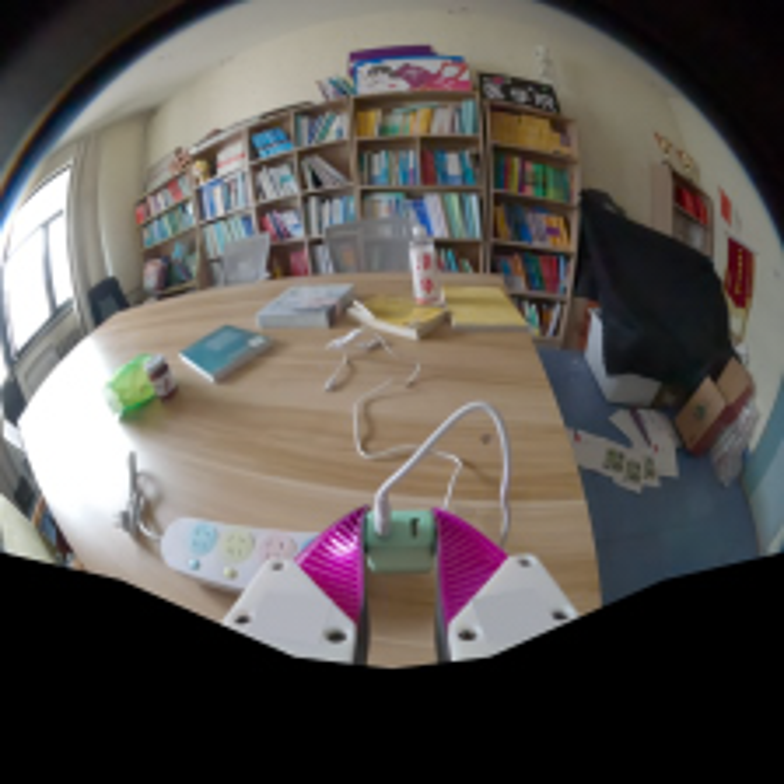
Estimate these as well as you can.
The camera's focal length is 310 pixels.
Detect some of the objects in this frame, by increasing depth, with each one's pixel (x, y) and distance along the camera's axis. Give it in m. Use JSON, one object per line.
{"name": "white power strip", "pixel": [215, 554], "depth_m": 0.247}
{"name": "small brown jar", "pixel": [159, 372], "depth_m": 0.508}
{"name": "teal book", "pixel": [218, 355], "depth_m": 0.639}
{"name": "white bottle", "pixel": [421, 250], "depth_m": 0.688}
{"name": "yellow book", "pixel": [386, 313], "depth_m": 0.726}
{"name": "yellow book", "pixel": [491, 309], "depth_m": 0.731}
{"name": "gray book", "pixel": [299, 306], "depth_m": 0.755}
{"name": "wooden bookshelf", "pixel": [418, 138], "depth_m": 1.415}
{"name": "cardboard box", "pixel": [628, 390], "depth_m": 1.420}
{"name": "gray chair", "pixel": [372, 243], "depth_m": 1.512}
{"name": "wooden bookshelf", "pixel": [169, 222], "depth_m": 2.025}
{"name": "gray chair", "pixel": [243, 260], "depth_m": 2.047}

